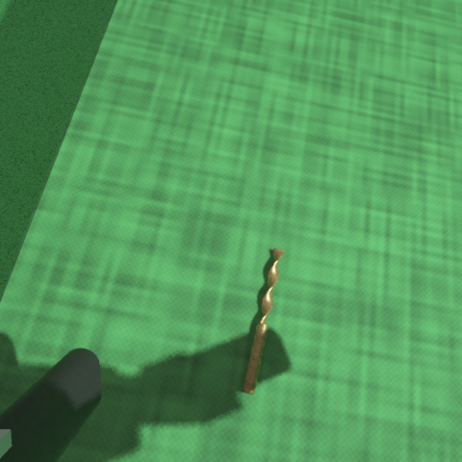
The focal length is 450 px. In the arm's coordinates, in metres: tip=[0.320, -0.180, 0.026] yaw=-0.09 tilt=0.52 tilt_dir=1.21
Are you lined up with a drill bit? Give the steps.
Drill bit: at (262, 328)
Spot straight below the gripper: (258, 390)
Error right in the picture ≈ 0.001 m
Error up in the picture ≈ 0.024 m
Picture right, in the arm's axes = (cos(yaw), sin(yaw)) = (cos(-0.09), sin(-0.09)) = (0.996, -0.090)
Picture up, in the arm's axes = (-sin(yaw), cos(yaw)) = (0.090, 0.996)
Move = error right × picture right + error up × picture up = 0.001 × (0.996, -0.090) + 0.024 × (0.090, 0.996) = (0.003, 0.024) m
New position = tip + move = (0.320, -0.180) + (0.003, 0.024) = (0.323, -0.156) m
Distance to move = √(0.003² + 0.024²) = 0.024 m
Lined up (within 0.02 m)? 0.024 ≥ 0.02, so no
